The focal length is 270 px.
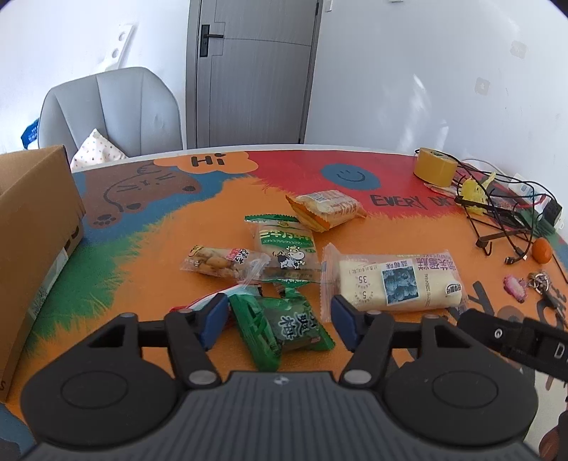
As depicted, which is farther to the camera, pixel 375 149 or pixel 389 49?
pixel 389 49

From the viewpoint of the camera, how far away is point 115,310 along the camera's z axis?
0.164 meters

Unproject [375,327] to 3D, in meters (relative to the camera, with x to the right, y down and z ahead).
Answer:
(0.034, 0.032, 0.086)

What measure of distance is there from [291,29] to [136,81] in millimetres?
1265

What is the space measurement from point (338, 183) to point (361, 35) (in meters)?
1.210

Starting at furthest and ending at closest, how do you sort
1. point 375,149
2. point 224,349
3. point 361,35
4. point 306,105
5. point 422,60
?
1. point 306,105
2. point 361,35
3. point 422,60
4. point 375,149
5. point 224,349

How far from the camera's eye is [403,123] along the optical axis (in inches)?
36.34

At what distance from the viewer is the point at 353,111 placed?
1239mm

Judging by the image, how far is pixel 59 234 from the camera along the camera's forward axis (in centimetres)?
16.5

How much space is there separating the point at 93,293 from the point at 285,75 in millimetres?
1827

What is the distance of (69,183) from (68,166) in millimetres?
16

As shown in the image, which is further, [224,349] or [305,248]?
[305,248]

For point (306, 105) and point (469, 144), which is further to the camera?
point (306, 105)

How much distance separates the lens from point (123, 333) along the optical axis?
0.265 feet

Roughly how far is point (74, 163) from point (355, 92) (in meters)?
1.283

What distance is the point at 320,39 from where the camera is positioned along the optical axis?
1.398m

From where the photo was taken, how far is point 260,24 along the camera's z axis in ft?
4.240

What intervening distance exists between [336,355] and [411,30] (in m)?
1.173

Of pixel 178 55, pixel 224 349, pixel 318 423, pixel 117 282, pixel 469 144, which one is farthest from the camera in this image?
pixel 178 55

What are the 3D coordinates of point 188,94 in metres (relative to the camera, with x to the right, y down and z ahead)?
(-0.596, -0.929, 1.468)

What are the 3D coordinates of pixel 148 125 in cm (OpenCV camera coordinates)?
(-41.6, -35.4, 70.5)

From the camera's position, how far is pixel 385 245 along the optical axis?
0.847ft

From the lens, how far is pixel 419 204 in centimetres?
34.4
